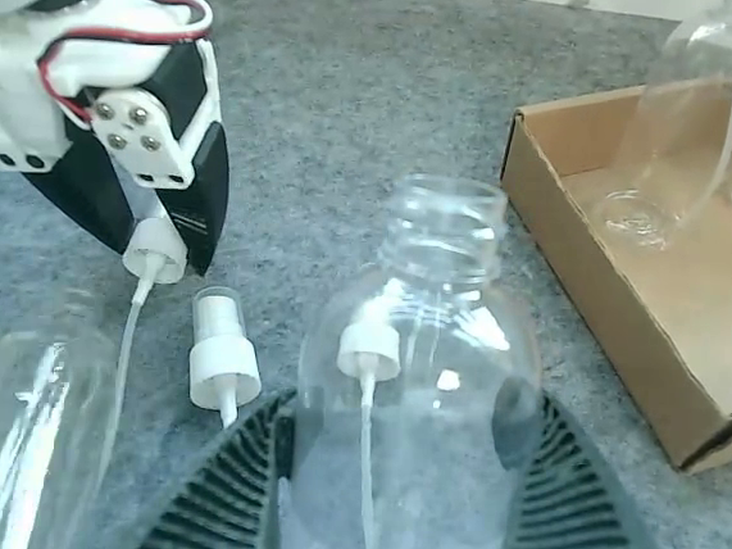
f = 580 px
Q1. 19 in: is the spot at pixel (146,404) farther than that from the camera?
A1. no

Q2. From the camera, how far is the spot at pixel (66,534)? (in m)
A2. 0.176 m

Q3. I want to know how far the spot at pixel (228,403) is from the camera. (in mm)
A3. 192 mm

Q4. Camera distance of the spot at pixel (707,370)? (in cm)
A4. 20.8 cm

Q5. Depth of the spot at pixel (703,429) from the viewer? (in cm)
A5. 16.6 cm

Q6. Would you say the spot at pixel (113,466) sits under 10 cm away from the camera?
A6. no

